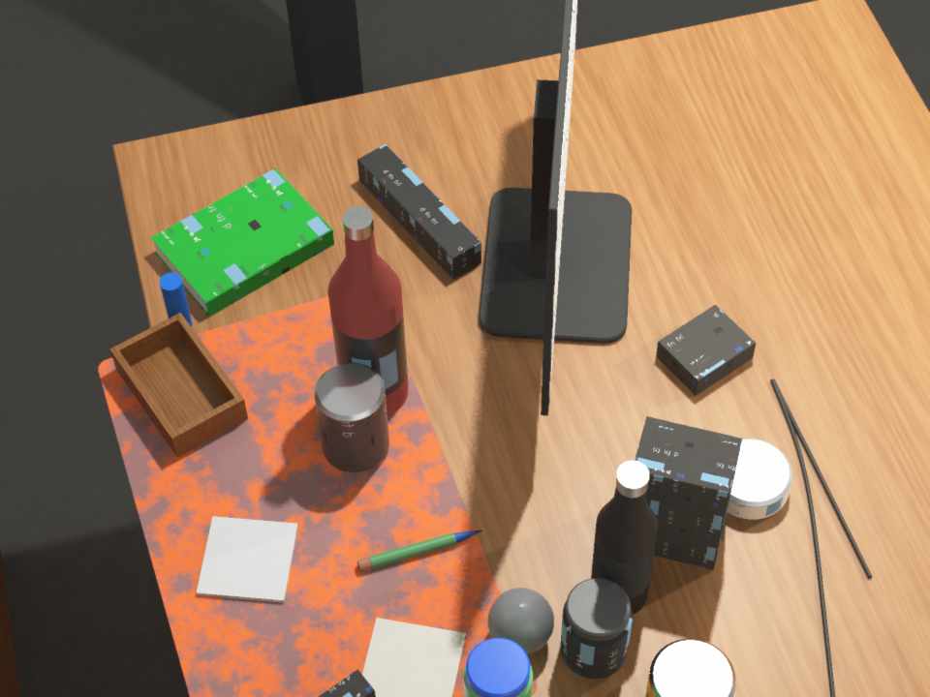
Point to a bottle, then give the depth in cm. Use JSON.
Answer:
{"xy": [627, 535], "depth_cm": 169.2}

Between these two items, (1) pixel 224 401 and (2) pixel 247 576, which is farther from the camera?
(1) pixel 224 401

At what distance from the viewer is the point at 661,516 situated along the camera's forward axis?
5.871 feet

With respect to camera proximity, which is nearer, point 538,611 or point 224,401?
point 538,611

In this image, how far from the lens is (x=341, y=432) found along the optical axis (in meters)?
1.851

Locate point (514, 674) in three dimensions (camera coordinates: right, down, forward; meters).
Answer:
(0.046, 0.302, 1.644)

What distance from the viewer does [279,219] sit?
6.868 ft

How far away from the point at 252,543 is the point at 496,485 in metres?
0.268

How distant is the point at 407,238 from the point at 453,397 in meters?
0.235

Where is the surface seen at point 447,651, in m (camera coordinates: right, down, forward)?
(-0.018, 0.306, 1.790)

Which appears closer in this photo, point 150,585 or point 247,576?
point 247,576

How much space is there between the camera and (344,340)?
1.853m

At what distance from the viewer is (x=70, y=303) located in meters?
3.152

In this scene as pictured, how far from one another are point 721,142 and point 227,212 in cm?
61.3

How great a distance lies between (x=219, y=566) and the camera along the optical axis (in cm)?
184.9

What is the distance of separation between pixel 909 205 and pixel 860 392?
11.25 inches

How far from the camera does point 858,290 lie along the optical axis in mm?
2056

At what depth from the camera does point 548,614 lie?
1760 millimetres
